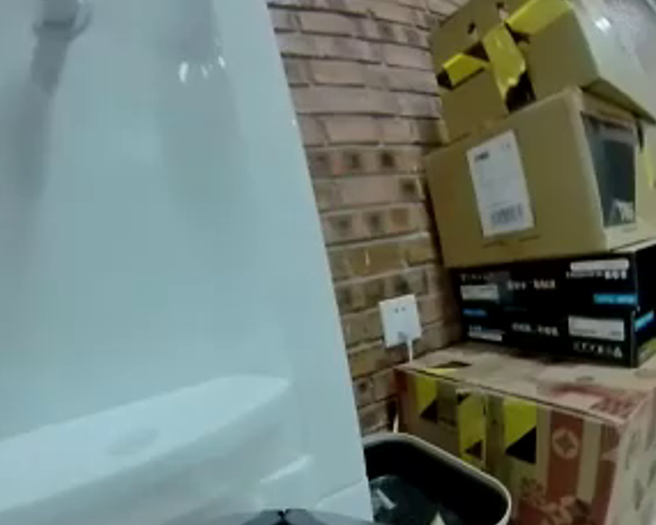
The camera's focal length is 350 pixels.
Input: How far is the point at (54, 107) from the point at (100, 332)?
1. 6.1 centimetres
2. 10.8 centimetres
3. 19.0 centimetres
Output: 2. 10.8 centimetres
Input: In terms of distance from the camera, does the point at (12, 362) exceed the point at (571, 473)?
1. Yes
2. No
Output: 2. No
Input: What distance separates the point at (371, 233) from the point at (392, 88)?
1. 32.7 centimetres
2. 15.7 centimetres
Output: 1. 32.7 centimetres
